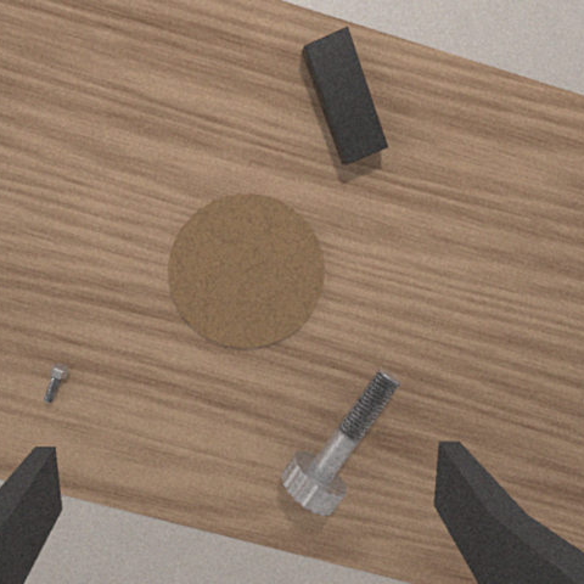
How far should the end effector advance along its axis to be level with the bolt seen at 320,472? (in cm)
16.0
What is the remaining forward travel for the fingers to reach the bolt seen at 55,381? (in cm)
17.9
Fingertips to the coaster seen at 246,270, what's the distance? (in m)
0.182
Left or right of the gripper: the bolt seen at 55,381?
left
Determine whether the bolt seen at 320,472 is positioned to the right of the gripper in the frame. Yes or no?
Yes.
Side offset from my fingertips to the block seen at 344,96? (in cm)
right by 5.2
